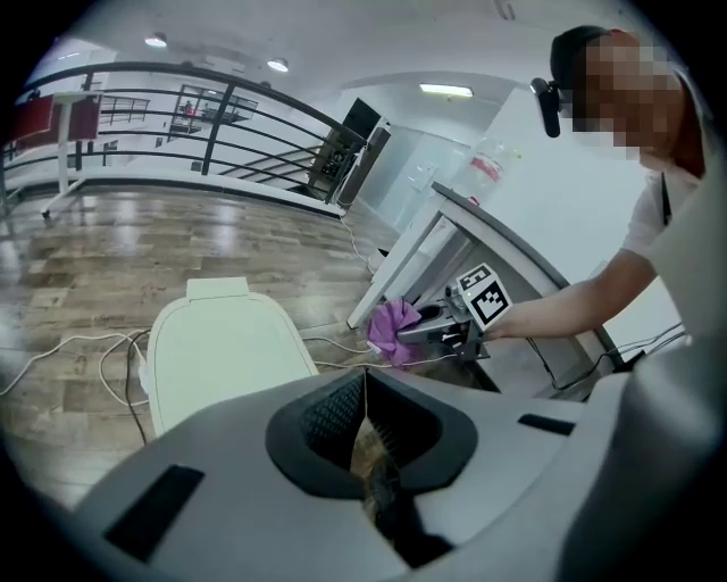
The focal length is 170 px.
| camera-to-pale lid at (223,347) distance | 172 millimetres |
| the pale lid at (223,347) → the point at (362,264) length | 1365 millimetres |
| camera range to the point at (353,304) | 1026 millimetres |
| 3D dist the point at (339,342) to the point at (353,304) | 310 millimetres |
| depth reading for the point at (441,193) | 506 millimetres |
